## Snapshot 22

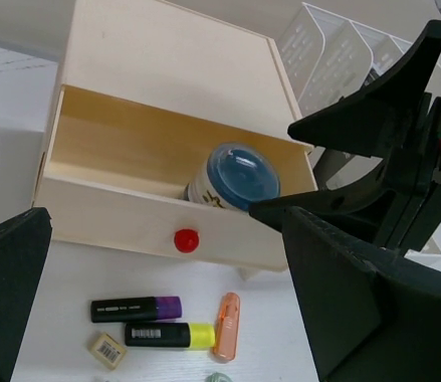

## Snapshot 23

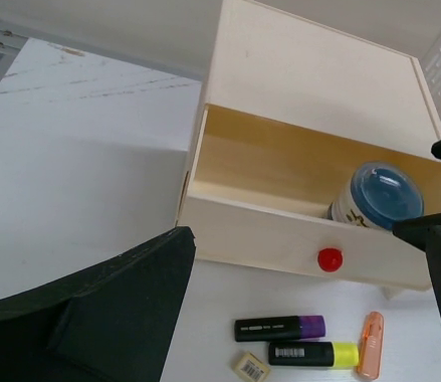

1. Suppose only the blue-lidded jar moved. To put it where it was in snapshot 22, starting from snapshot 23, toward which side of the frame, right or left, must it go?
Left
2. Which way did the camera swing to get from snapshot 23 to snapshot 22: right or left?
Right
